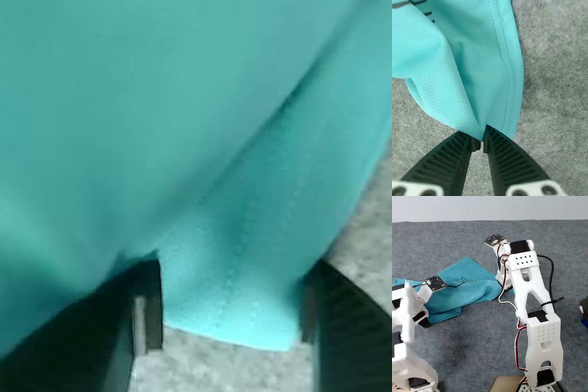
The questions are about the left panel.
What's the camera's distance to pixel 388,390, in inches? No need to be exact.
The distance between the lens and pixel 388,390 is 3 inches.
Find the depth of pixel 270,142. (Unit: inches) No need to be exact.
The depth of pixel 270,142 is 4 inches.
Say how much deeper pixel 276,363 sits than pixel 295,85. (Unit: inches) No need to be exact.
Pixel 276,363 is more remote from the camera than pixel 295,85 by 1 inch.
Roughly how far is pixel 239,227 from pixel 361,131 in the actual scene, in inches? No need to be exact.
The 3D distance between pixel 239,227 and pixel 361,131 comes to 1 inch.
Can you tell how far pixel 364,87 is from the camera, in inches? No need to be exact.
The camera depth at pixel 364,87 is 4 inches.
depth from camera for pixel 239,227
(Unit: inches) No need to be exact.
Pixel 239,227 appears at a camera distance of 4 inches.
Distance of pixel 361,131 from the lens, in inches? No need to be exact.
Seen from the camera, pixel 361,131 lies at a depth of 4 inches.
